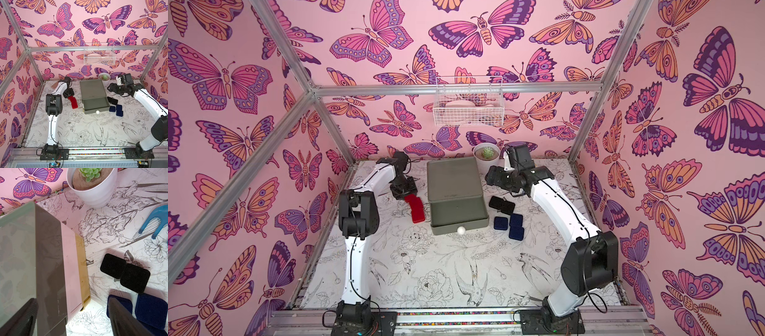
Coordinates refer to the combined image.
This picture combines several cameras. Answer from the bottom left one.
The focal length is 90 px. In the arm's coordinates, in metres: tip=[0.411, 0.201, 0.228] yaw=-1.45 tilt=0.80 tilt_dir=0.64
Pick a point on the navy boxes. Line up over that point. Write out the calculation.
Navy boxes: pixel (151, 309)
Spot straight below the gripper: (105, 283)
Offset right in the image ≈ 0.098 m
Offset up in the image ≈ -0.048 m
Image right, in the arm's axes = (cos(yaw), sin(yaw)) = (cos(-1.45), sin(-1.45)) = (0.121, -0.993)
Image up, in the arm's axes = (-sin(yaw), cos(yaw)) = (0.993, 0.121)
Move = offset right × image right + offset up × image up = 0.098 × (0.121, -0.993) + (-0.048) × (0.993, 0.121) = (-0.036, -0.103) m
New position = tip + move = (0.411, 0.201) + (-0.036, -0.103) = (0.375, 0.098) m
Distance to move = √((-0.036)² + (-0.103)²) = 0.109 m
Lined up already (within 0.02 m)? 0.109 ≥ 0.02, so no
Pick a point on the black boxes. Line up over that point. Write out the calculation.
Black boxes: pixel (113, 265)
Spot straight below the gripper: (105, 283)
Offset right in the image ≈ 0.026 m
Offset up in the image ≈ 0.047 m
Image right, in the arm's axes = (cos(yaw), sin(yaw)) = (cos(-1.45), sin(-1.45)) = (0.121, -0.993)
Image up, in the arm's axes = (-sin(yaw), cos(yaw)) = (0.993, 0.121)
Move = offset right × image right + offset up × image up = 0.026 × (0.121, -0.993) + 0.047 × (0.993, 0.121) = (0.050, -0.020) m
New position = tip + move = (0.411, 0.201) + (0.050, -0.020) = (0.461, 0.181) m
Distance to move = √(0.050² + (-0.020)²) = 0.054 m
Lined up already (within 0.02 m)? 0.054 ≥ 0.02, so no
